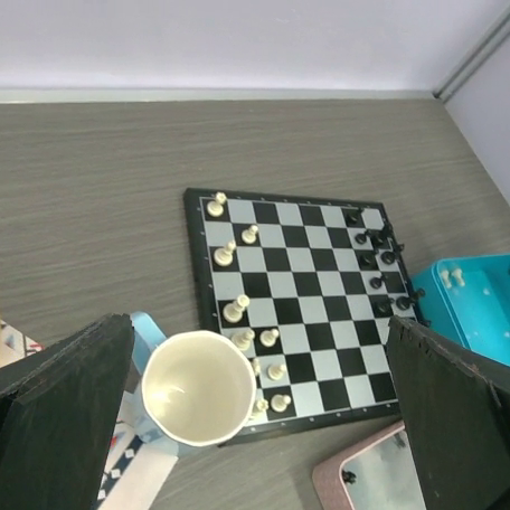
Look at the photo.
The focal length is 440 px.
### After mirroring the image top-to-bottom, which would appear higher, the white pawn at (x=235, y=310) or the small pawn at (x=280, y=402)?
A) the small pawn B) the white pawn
A)

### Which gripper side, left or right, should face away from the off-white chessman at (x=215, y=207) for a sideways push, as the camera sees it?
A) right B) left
A)

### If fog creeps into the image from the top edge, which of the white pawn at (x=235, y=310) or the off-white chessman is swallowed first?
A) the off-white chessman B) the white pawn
A)

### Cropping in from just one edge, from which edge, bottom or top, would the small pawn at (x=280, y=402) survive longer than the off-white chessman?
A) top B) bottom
A)

